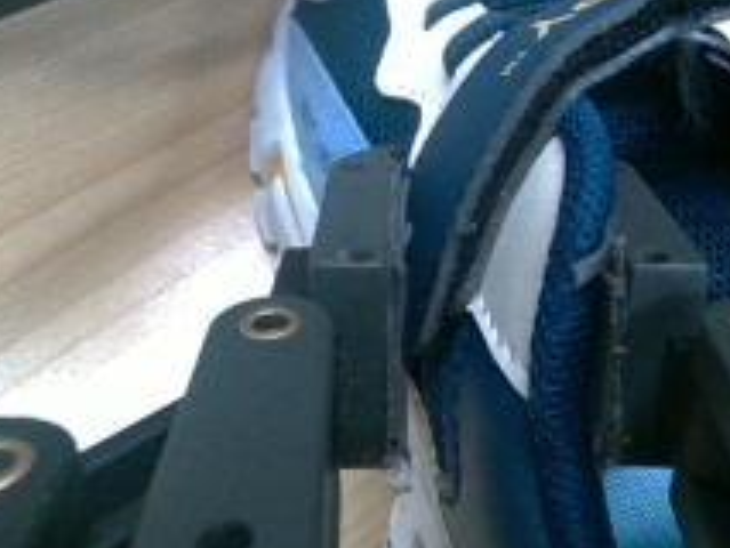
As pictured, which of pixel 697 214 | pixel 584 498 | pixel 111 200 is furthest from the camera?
pixel 111 200

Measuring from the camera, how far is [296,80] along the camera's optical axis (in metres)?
0.148

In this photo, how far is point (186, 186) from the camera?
0.174m

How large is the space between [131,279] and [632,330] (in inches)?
4.61

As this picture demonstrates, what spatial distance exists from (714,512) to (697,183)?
0.052 meters

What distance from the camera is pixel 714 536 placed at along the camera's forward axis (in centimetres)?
7.0

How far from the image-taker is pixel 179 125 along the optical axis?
18.0 centimetres

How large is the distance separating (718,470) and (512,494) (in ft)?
0.068

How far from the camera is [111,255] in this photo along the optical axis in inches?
6.51

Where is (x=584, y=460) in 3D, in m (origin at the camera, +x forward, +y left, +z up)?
(0.070, -0.021, -0.018)

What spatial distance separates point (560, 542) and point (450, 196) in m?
0.036

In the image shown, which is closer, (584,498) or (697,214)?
(584,498)

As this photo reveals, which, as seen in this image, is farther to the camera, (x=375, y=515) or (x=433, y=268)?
(x=375, y=515)

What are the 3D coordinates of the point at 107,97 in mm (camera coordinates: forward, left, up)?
(180, 61, 42)

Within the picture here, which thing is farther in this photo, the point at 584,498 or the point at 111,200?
the point at 111,200

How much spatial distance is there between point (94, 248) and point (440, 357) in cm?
10.8

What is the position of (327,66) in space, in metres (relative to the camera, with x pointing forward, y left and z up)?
(0.137, 0.007, 0.039)

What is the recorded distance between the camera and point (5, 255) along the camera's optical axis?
0.163 m

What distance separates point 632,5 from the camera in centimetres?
7.5

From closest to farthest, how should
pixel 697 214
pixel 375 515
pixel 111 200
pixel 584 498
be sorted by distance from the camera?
pixel 584 498 < pixel 697 214 < pixel 375 515 < pixel 111 200

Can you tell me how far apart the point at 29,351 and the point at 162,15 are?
3.56 inches

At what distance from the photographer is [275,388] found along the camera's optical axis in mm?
68

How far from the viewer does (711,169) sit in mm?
105
